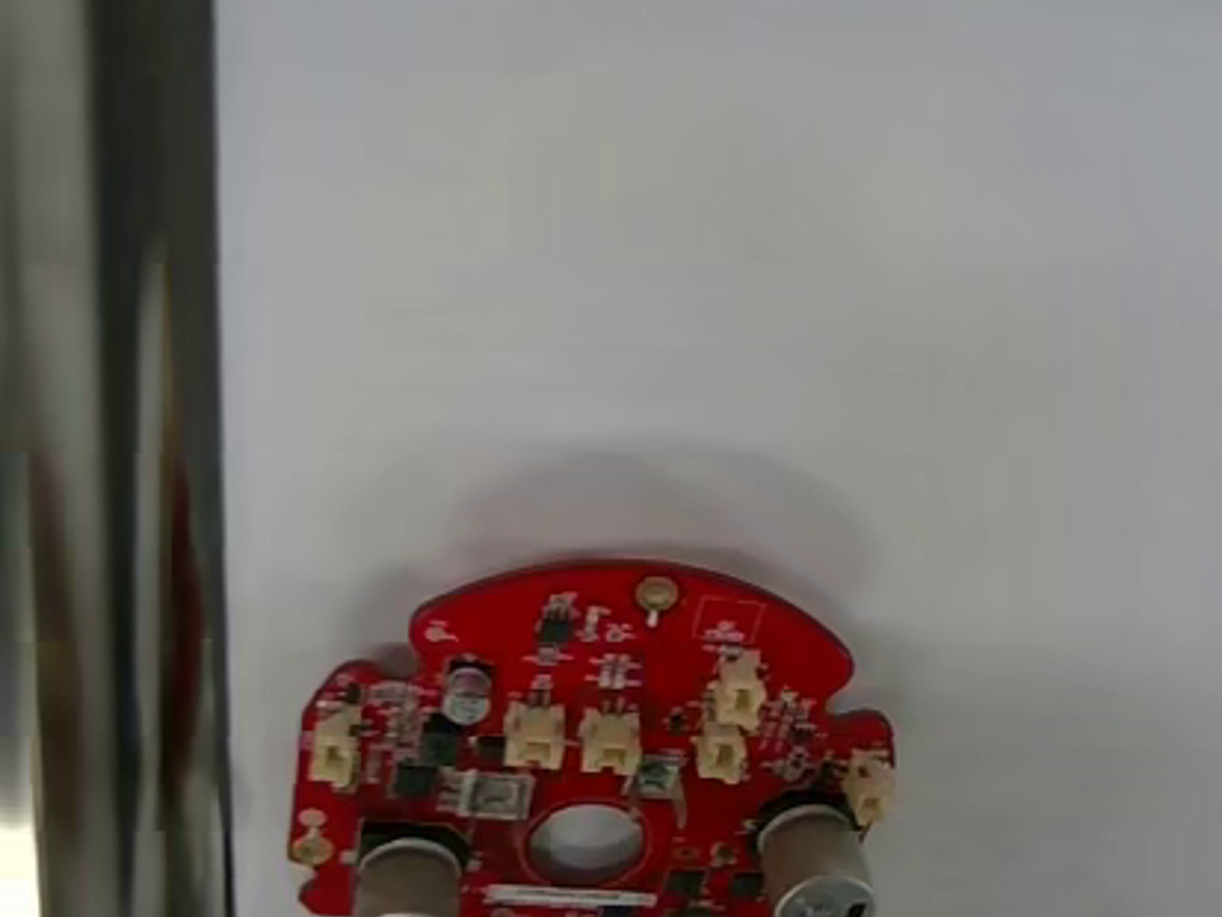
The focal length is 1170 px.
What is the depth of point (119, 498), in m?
0.150
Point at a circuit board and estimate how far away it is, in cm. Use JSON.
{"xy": [590, 758], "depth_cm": 16.7}
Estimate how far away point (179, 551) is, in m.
0.161
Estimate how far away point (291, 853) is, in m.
0.176
